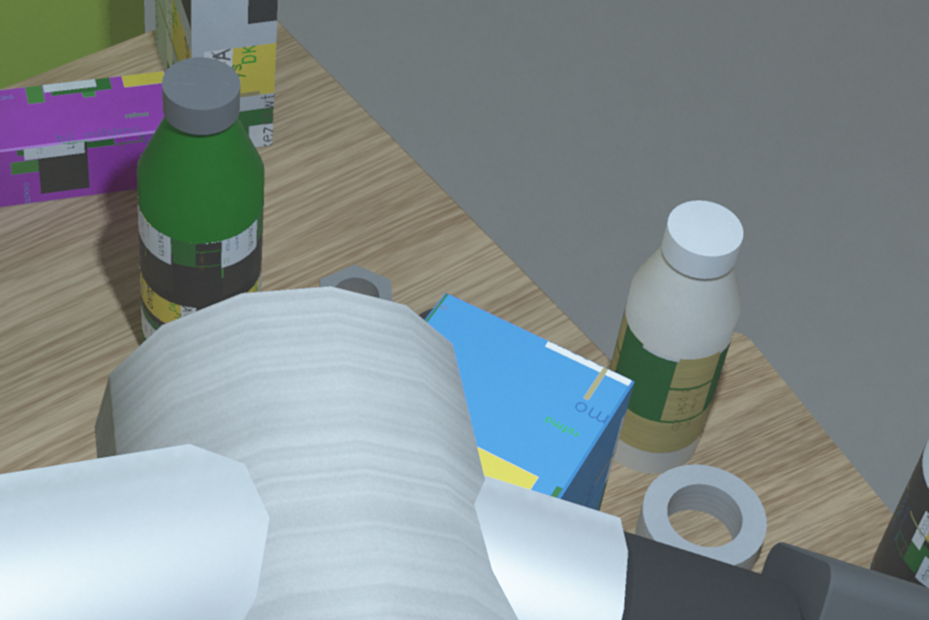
What depth would a depth sensor at the camera report for the bottle located at (198, 198)?
A. 0.76 metres
B. 0.50 metres
Answer: A
How far back from the lens is pixel (10, 77)?
A. 1.14 metres
B. 0.63 metres
C. 3.75 metres
D. 2.07 metres
Answer: A
Tell me how far into the scene pixel (854, 204) sits, measured from the camera.
A. 3.05 metres
B. 2.10 metres
Answer: B
distance from camera to pixel (337, 580)?
A. 0.42 metres
B. 0.10 metres
C. 0.21 metres
D. 0.05 metres
Answer: A
How far off is pixel (404, 105) from whoever took this picture?
A. 3.63 metres
B. 2.13 metres
Answer: B
Measure how far pixel (337, 580) and the bottle located at (198, 198) are from each other.
A. 0.36 metres
B. 0.22 metres
Answer: A
please estimate depth for pixel (857, 345)
A. 5.28 metres
B. 3.22 metres
C. 1.20 metres
D. 1.96 metres
Answer: D
